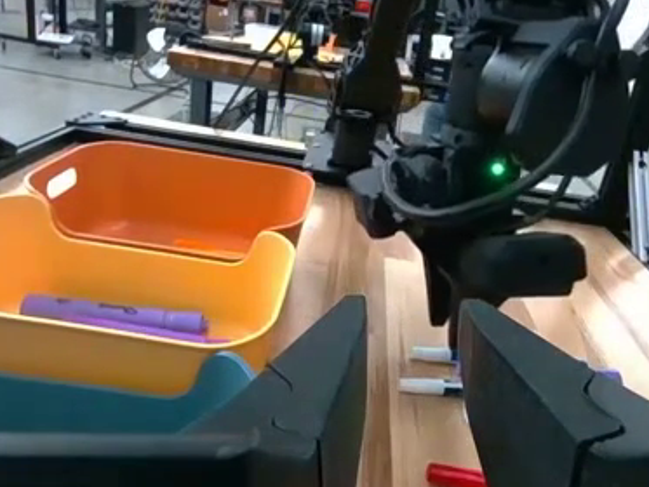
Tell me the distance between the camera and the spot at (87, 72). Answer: The spot at (87, 72) has a depth from the camera of 161.0 inches.
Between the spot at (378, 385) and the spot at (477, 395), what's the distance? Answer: Between the spot at (378, 385) and the spot at (477, 395), the distance is 12.7 inches.
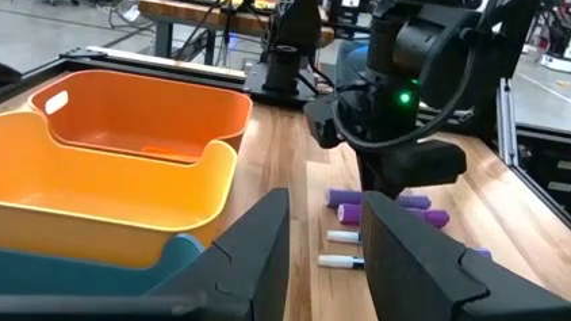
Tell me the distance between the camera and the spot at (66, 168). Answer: The spot at (66, 168) has a depth from the camera of 16.4 inches.
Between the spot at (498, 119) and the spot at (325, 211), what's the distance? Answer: Between the spot at (498, 119) and the spot at (325, 211), the distance is 16.8 inches.
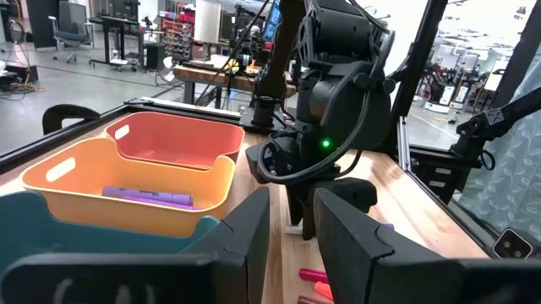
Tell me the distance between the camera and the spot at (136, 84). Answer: The spot at (136, 84) has a depth from the camera of 151.7 inches.
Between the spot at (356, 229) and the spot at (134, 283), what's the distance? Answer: Between the spot at (356, 229) and the spot at (134, 283), the distance is 2.1 inches.
